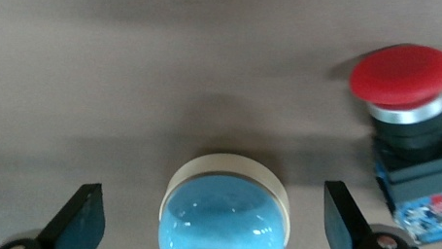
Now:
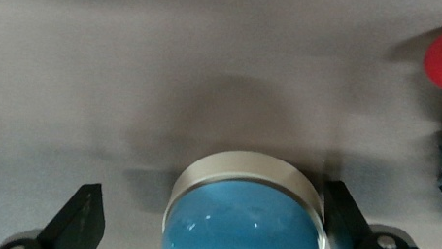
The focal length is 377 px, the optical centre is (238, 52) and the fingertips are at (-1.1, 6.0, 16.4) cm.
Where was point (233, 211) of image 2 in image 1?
[215, 199]
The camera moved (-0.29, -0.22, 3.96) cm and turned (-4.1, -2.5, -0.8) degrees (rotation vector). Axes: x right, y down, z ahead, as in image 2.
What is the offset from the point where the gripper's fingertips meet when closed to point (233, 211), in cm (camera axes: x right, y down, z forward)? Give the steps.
Same point in image 1: (215, 199)
Lens distortion: small
With the camera's turn undone = (215, 199) rotated by (4.1, 2.5, 0.8) degrees = (230, 168)
Shift in y = 168 − 211 = -43 px
Pixels from centre = 168 − 52 = 116 px
Depth = (focal length × move down − pixels from centre × move ahead) / shift = (377 × (-0.22) − 116 × 3.96) / (-43) = (-82.94 − 459.36) / (-43) = -542.3 / (-43) = 12.6 cm
Right of the camera = (x − centre x) × depth / focal length = (233 − 238) × 12.6 / 377 = -0.2 cm
Down from the camera = (y − centre y) × depth / focal length = (211 − 52) × 12.6 / 377 = 5.3 cm
Offset = (right, down, depth) − fingertips = (-0.2, 5.3, 12.6) − (-1.1, 6.0, 16.4) = (0.9, -0.7, -3.8) cm
Between the fingers? maybe
